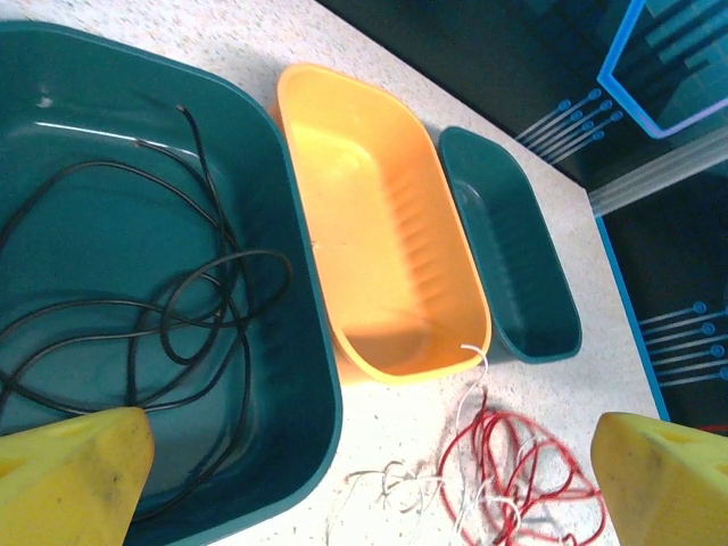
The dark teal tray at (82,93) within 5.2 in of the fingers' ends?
No.
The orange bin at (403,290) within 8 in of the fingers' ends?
No.
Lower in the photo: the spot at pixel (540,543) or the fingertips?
The spot at pixel (540,543).
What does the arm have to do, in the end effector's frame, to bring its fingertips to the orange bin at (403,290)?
1.1 in to the right, then 4.8 in down, then 11.0 in forward.
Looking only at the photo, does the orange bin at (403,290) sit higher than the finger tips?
Yes.
